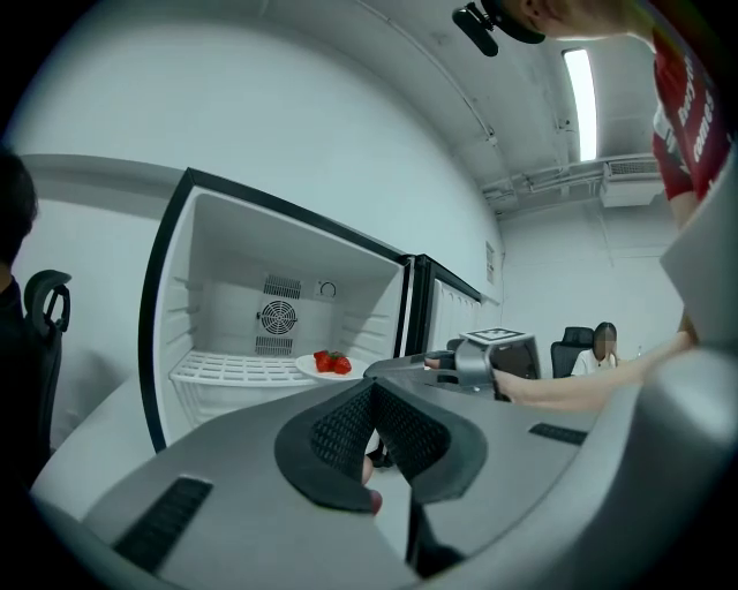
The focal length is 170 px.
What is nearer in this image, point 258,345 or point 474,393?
point 474,393

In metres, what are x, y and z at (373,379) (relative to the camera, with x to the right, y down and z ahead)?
(0.001, 0.054, 0.102)

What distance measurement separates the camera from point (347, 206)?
0.753m

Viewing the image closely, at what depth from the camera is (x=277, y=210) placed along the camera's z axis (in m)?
0.206

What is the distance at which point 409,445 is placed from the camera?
70 mm

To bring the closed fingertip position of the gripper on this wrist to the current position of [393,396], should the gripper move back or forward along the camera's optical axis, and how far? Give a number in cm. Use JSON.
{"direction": "back", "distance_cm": 2.6}

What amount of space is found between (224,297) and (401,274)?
1.294 feet

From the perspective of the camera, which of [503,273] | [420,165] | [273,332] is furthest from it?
[503,273]

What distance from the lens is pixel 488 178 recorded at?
1920 mm

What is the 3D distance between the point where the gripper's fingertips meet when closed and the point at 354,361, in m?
0.314

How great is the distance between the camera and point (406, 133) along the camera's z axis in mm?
1071

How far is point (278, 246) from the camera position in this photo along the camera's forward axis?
0.294 m

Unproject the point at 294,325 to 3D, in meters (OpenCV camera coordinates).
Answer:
(-0.195, 0.082, 0.417)

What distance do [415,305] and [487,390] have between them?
0.762ft

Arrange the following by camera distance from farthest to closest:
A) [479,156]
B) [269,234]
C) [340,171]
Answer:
[479,156] > [340,171] > [269,234]

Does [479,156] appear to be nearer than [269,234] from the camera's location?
No

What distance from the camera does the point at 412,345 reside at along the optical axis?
32.7cm

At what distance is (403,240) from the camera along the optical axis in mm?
979

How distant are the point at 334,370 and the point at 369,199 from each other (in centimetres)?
82.3

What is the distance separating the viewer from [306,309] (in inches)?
17.33

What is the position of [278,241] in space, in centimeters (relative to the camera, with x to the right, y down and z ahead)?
(-16.1, -9.0, 27.4)

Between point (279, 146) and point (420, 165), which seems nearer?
point (279, 146)

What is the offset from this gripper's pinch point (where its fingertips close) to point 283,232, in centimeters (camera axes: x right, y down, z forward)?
(-14.3, -14.7, 13.2)

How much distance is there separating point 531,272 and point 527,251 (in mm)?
365

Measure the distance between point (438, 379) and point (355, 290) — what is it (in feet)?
1.098

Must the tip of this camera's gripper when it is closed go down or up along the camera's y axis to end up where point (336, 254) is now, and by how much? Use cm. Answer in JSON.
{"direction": "up", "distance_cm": 12.7}

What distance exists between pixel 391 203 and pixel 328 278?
2.278ft
